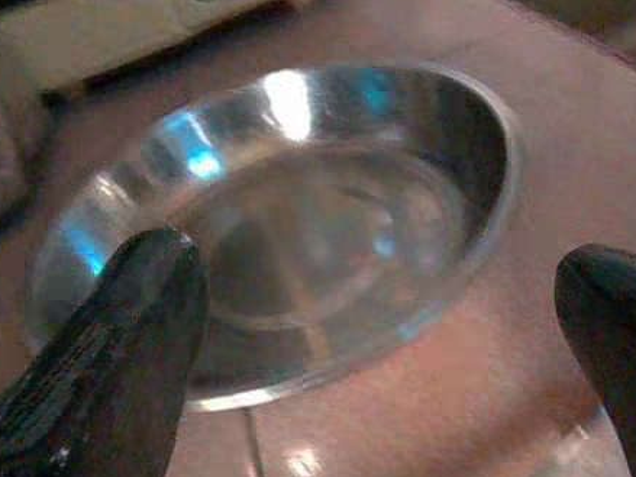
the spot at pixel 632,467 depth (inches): 3.0
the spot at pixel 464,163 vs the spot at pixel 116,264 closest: spot at pixel 116,264
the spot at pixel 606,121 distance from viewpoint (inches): 8.7
